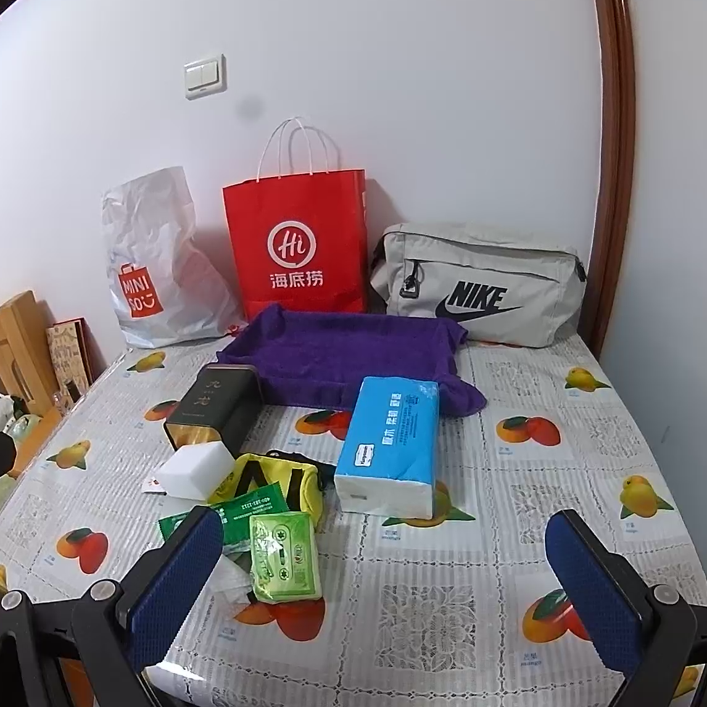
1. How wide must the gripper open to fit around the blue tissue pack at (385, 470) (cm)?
8.5 centimeters.
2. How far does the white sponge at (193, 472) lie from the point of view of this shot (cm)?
29.0 centimeters.
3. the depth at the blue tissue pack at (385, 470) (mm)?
330 millimeters.
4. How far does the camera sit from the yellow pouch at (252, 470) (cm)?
35.2 centimeters.
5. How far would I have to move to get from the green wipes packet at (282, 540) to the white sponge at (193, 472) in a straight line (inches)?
3.8 inches.
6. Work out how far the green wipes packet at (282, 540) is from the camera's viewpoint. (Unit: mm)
285 millimeters.
